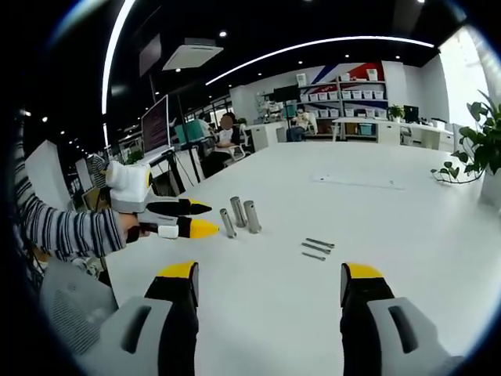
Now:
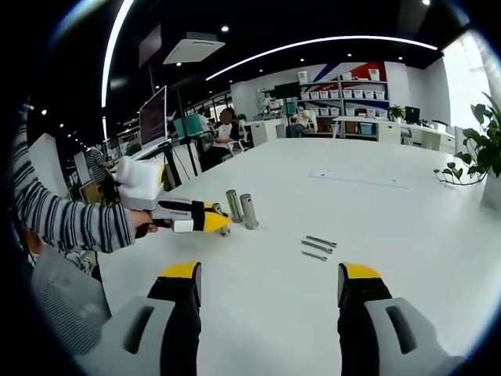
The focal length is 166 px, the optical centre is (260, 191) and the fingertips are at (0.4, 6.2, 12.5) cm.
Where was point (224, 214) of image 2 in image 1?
[228, 219]
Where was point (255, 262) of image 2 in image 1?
[258, 264]
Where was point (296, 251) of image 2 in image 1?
[296, 252]
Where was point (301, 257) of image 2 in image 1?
[301, 258]
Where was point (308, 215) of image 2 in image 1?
[308, 218]
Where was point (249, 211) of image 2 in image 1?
[252, 216]
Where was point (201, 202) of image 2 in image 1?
[209, 207]
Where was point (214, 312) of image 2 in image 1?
[214, 314]
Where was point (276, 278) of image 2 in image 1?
[278, 278]
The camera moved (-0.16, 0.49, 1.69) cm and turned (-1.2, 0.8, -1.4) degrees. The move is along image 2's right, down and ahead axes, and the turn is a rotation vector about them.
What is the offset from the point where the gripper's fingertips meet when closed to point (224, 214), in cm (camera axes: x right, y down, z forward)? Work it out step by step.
Match in image 1: (228, 219)
Lens distortion: small
Without the rotation = (228, 219) rotated by (1.2, -0.8, 1.4) degrees = (225, 215)
Shift in x = 225 - 224 = 1 px, too small to triangulate
Depth: about 28.7 cm
Right of the camera: about -6.5 cm
Down from the camera: about 4.0 cm
From the fingertips = (right, down, depth) - fingertips = (-6.5, 4.0, 28.7) - (0.4, 6.2, 12.5) = (-6.9, -2.2, 16.2) cm
If I closed now, would that point be between the fingertips? no
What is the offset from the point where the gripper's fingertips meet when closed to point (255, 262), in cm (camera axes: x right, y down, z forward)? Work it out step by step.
Match in image 1: (258, 264)
Lens distortion: small
Without the rotation = (258, 264) rotated by (1.2, -0.8, 1.4) degrees = (254, 260)
Shift in y = 260 - 262 = -2 px, too small to triangulate
Depth: about 22.9 cm
Right of the camera: about -0.8 cm
Down from the camera: about 10.5 cm
From the fingertips = (right, down, depth) - fingertips = (-0.8, 10.5, 22.9) - (0.4, 6.2, 12.5) = (-1.2, 4.3, 10.4) cm
If I closed now, would that point be between the fingertips? no
